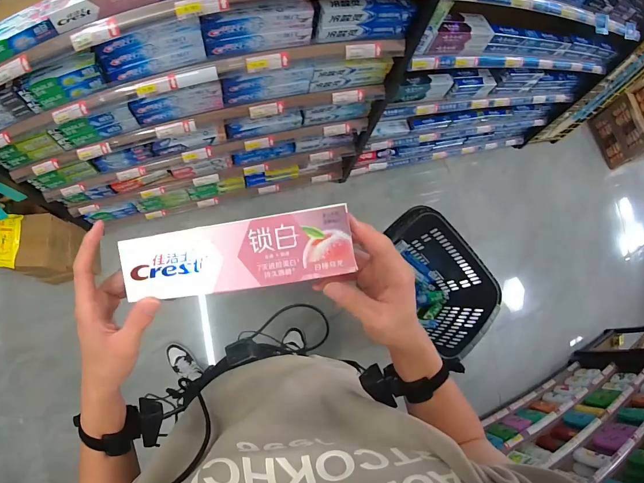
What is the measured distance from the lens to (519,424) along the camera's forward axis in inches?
49.73

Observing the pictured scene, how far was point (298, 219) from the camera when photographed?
0.285m

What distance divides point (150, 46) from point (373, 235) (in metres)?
0.587

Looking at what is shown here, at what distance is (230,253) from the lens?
0.285 m

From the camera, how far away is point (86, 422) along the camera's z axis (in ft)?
0.937

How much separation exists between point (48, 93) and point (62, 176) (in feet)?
1.411

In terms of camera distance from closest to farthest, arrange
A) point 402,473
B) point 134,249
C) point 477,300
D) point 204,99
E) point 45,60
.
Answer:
point 402,473 < point 134,249 < point 45,60 < point 204,99 < point 477,300

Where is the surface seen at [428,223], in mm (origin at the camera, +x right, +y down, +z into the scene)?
(404, -63, 1296)

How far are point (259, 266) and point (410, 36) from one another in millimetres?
750

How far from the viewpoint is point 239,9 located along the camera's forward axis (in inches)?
22.49

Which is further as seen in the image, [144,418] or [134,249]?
[144,418]

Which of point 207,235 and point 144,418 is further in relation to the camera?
point 144,418

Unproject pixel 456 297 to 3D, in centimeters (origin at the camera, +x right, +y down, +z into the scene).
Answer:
(59.2, 24.4, 145.7)

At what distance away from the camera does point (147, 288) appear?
27.9 cm

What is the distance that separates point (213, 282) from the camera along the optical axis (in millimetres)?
285

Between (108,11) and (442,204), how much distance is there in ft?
5.513

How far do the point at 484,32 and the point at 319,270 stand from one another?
3.080 feet

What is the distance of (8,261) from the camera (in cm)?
93.8

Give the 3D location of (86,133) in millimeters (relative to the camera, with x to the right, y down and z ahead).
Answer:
(-597, -279, 734)

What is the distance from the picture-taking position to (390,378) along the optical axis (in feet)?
1.365

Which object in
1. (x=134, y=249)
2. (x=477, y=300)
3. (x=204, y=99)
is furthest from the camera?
(x=477, y=300)

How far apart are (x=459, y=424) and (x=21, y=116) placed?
1.021 m

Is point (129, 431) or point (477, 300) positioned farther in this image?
point (477, 300)
